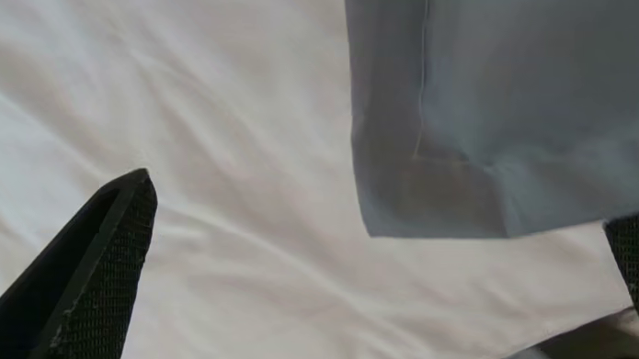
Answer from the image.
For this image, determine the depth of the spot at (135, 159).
approx. 0.288 metres

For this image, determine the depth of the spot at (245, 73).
approx. 0.250 metres

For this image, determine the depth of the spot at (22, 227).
approx. 0.337 metres

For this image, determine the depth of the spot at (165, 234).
approx. 0.306 metres

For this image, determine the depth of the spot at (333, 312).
approx. 0.298 metres

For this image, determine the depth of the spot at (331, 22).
approx. 0.229 metres

